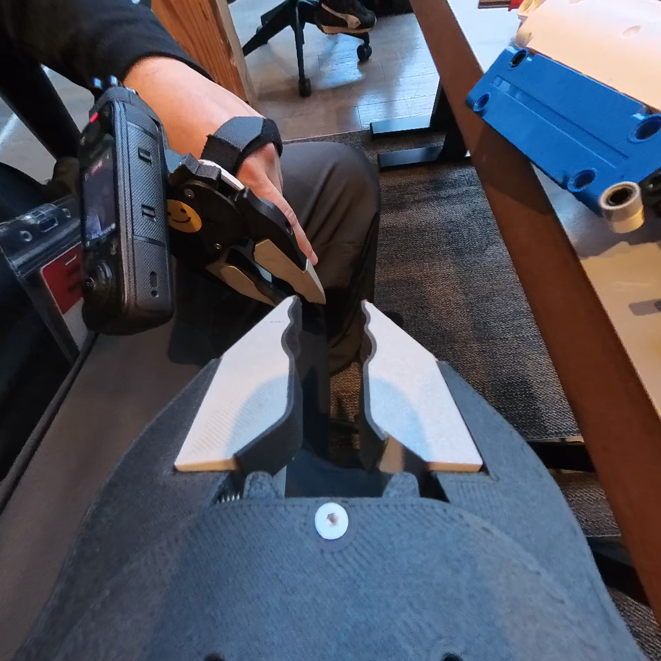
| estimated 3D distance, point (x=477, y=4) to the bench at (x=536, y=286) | 19 centimetres. |
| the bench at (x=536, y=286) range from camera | 12 centimetres. |
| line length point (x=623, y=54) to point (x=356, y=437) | 69 centimetres. |
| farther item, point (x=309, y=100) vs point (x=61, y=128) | Point (x=309, y=100). |
